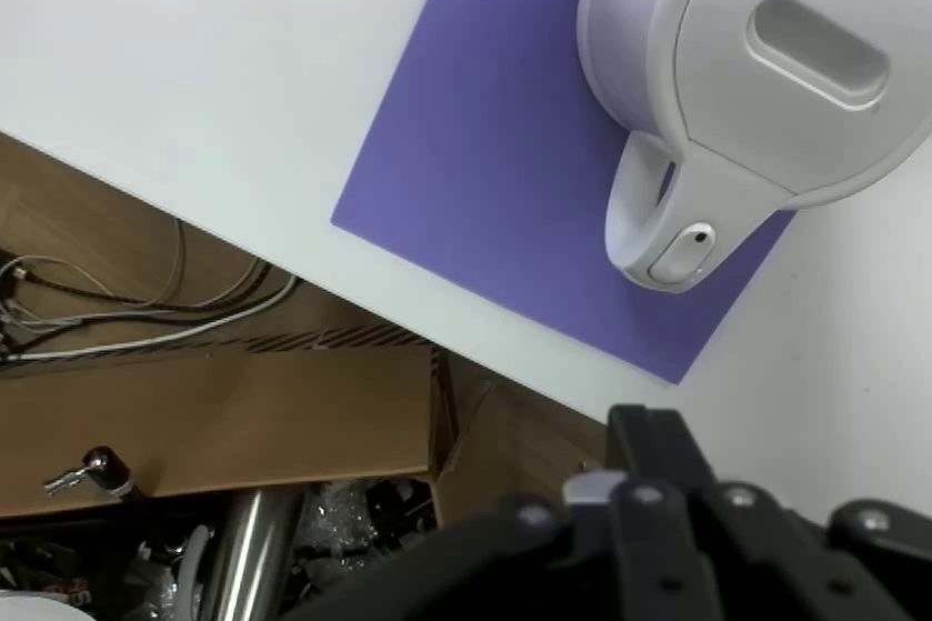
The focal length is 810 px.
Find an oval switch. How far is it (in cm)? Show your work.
Location: (678, 254)
Opposite edges: (662, 283), (711, 227)
Apparent size = sqrt((711 - 662)**2 + (283 - 227)**2) = 74 px
Real size ~ 3.2 cm
Depth = focal length * real size / apparent size = 810 * 3.2 / 74 = 35.0 cm
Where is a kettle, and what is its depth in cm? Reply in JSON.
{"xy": [814, 137], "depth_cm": 31.5}
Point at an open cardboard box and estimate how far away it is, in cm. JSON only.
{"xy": [286, 423], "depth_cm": 95.0}
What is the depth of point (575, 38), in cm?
46.4
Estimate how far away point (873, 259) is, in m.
0.529
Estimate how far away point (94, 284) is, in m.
1.270
